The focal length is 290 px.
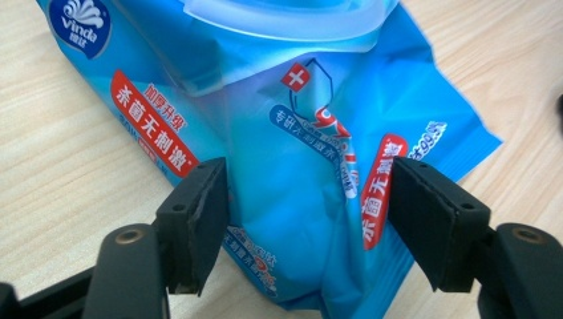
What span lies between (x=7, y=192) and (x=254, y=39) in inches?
5.17

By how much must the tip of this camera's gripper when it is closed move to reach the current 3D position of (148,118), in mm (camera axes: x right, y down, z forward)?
(-65, -24, 5)

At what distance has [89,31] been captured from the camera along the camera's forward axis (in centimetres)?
13.0

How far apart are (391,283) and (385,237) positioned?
0.074ft

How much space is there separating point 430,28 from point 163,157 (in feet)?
0.676

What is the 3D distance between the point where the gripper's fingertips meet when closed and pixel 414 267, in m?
0.071

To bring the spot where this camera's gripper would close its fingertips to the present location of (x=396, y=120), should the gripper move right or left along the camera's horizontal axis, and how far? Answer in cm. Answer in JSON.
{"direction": "right", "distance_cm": 3.7}

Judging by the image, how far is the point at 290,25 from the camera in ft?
0.270

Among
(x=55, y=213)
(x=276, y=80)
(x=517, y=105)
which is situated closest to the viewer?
(x=276, y=80)

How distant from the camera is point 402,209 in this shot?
0.084m

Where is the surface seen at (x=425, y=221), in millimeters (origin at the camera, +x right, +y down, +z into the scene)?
(37, 16, 74)

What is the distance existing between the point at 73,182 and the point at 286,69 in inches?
4.52

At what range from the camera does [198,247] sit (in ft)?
0.219

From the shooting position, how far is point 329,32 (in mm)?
85

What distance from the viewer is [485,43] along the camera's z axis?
211mm

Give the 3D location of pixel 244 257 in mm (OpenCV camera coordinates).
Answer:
(-12, 31, 91)

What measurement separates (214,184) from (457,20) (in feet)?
0.771

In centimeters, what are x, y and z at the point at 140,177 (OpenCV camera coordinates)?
(-6.7, 0.8, 13.6)

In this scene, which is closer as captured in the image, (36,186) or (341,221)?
(341,221)

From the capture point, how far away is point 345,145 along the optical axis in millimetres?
71

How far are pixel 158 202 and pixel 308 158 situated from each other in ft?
0.284

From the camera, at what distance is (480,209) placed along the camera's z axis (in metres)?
0.064

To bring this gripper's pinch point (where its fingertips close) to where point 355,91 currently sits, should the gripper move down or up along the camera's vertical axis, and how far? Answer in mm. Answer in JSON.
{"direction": "up", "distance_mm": 34}

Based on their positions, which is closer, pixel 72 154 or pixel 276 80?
pixel 276 80

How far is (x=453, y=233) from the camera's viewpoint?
0.213 feet

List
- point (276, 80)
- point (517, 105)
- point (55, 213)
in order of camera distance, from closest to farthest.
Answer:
point (276, 80) → point (55, 213) → point (517, 105)
